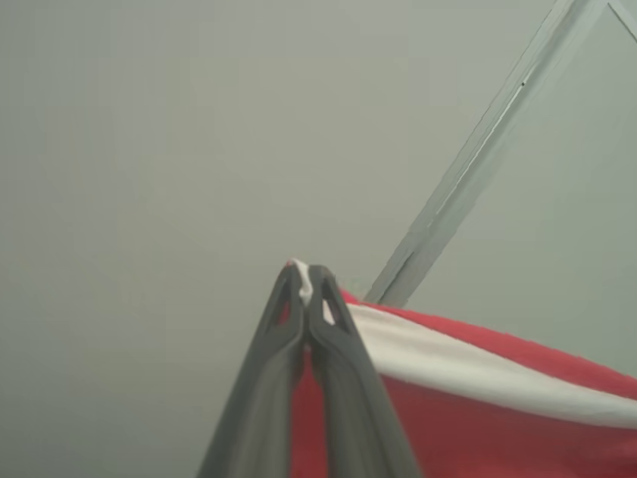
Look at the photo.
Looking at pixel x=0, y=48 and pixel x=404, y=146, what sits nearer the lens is pixel x=0, y=48.
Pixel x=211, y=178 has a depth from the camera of 485 mm.
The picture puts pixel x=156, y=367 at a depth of 539 mm.
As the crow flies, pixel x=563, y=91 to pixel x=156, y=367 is 754 mm.
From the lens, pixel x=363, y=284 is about 609 mm away.
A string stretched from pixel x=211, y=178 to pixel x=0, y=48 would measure 255 mm.
